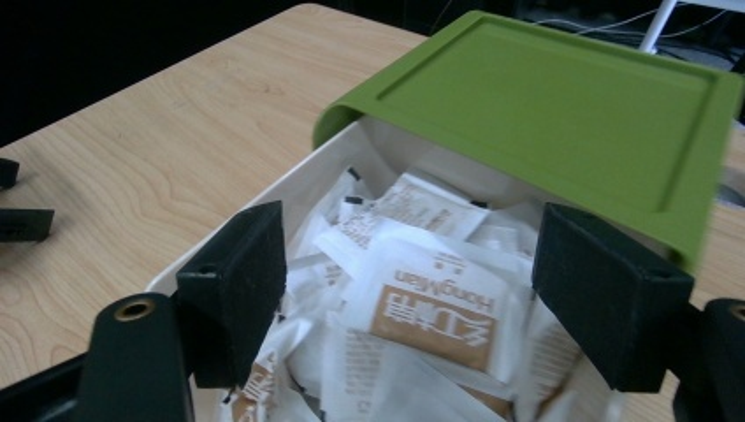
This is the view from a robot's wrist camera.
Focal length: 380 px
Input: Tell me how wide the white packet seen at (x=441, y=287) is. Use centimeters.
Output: ~6.4 centimeters
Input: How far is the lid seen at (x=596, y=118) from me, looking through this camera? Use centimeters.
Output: ~16.0 centimeters
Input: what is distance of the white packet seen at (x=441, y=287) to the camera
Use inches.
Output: ~5.8 inches
